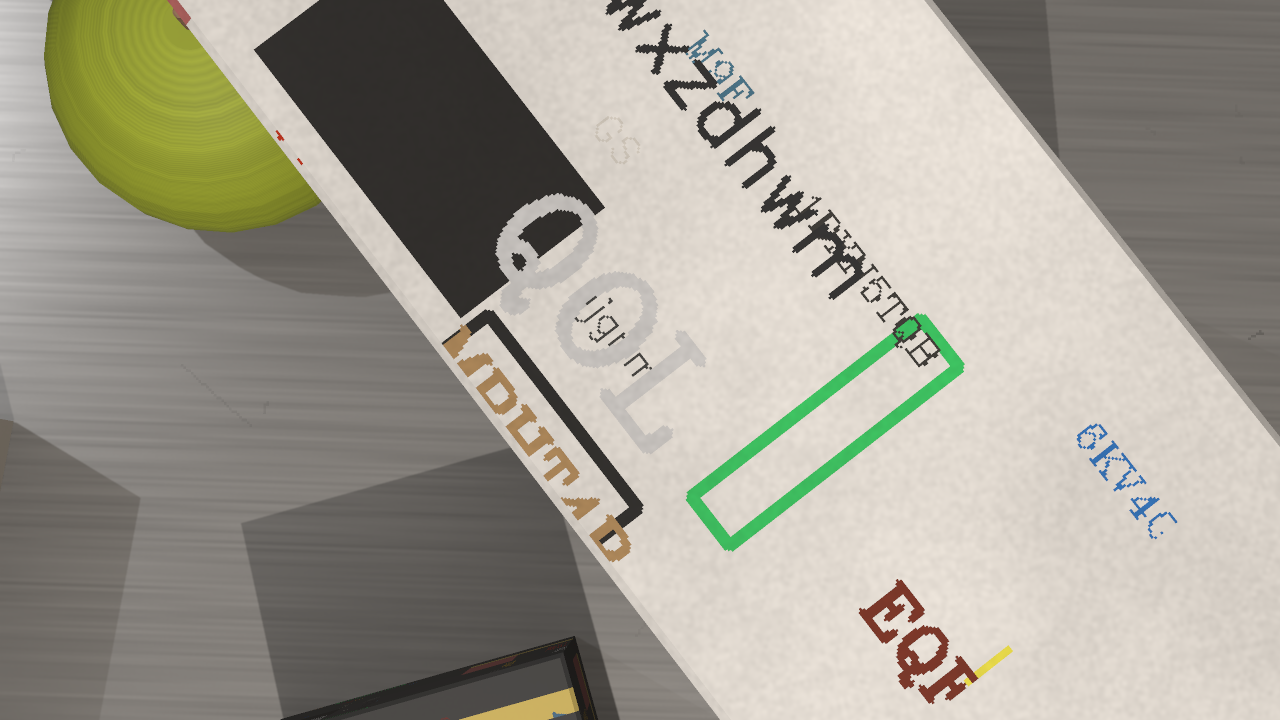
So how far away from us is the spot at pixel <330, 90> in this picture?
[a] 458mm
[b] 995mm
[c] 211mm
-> c
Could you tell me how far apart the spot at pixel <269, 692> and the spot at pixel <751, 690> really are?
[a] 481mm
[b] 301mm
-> b
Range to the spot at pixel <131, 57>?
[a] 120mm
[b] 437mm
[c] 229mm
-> b
